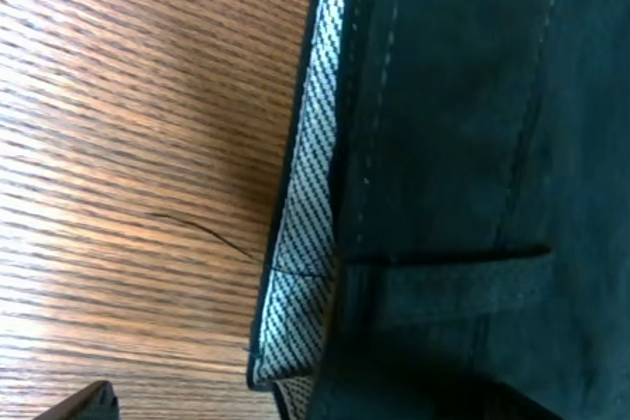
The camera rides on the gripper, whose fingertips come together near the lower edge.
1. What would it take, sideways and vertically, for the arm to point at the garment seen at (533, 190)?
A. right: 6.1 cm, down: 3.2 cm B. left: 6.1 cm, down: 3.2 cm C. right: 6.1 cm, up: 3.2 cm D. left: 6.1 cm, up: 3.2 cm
C
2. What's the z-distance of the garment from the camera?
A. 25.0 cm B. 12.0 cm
B
